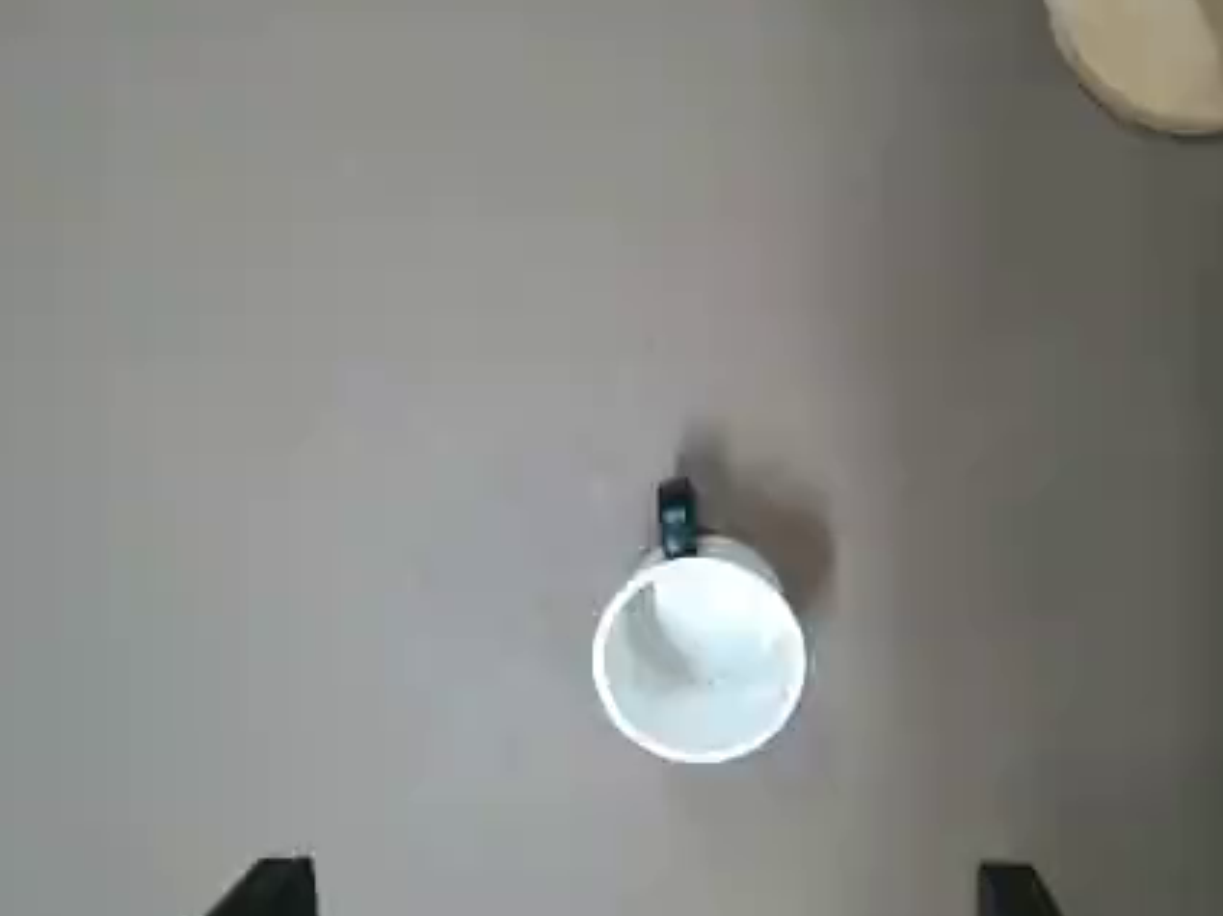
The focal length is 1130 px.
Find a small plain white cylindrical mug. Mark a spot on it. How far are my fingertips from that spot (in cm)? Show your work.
Where the fingertips would meet: at (654, 879), depth ≈ 15.6 cm
Small plain white cylindrical mug: at (698, 642), depth ≈ 59.0 cm
Forward = object depth - fingertip depth = 59.0 - 15.6 = 43.4 cm
Right of the fingertips ≈ 0.0 cm
Down from the fingertips ≈ 1.6 cm
Total distance = sqrt(forward^2 + right^2 + down^2) = sqrt(43.4^2 + 0.0^2 + 1.6^2) = 43.4 cm
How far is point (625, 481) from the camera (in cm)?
58.0
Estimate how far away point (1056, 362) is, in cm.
56.8
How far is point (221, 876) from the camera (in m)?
0.616
